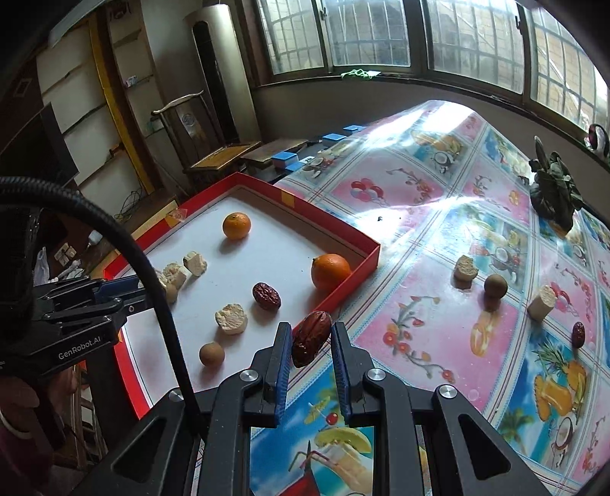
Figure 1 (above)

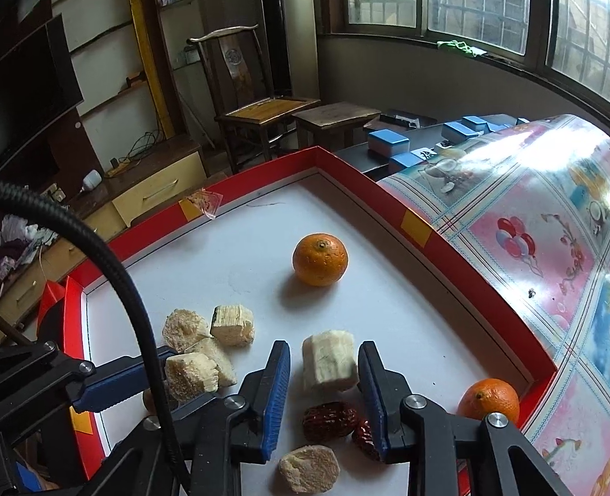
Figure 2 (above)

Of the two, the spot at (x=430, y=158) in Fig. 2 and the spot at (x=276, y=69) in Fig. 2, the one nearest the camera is the spot at (x=430, y=158) in Fig. 2.
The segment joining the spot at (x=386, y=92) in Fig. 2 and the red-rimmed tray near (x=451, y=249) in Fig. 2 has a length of one hundred fifty-five centimetres.
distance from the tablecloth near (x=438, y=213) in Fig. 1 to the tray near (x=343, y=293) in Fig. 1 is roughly nineteen centimetres
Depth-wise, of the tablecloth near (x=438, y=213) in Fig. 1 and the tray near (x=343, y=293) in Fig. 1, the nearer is the tray.
